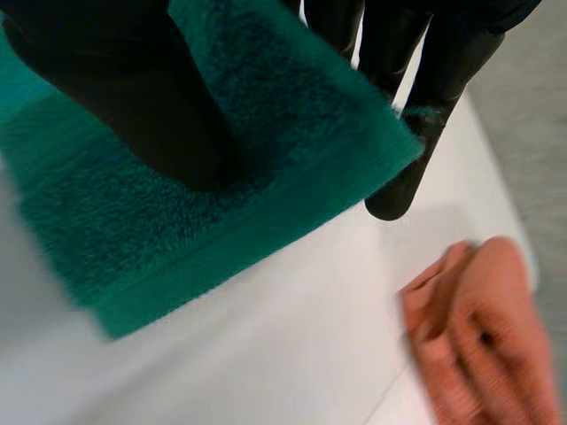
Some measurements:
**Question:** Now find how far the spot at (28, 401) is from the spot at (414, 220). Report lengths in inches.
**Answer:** 13 in

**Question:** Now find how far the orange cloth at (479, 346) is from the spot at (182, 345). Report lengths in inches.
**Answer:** 9 in

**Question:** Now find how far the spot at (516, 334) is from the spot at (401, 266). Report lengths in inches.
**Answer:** 4 in

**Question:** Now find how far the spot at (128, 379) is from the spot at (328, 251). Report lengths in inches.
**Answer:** 6 in

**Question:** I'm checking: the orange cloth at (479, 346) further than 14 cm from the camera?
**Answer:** yes

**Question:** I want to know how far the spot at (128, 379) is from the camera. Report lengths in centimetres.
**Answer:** 16 cm

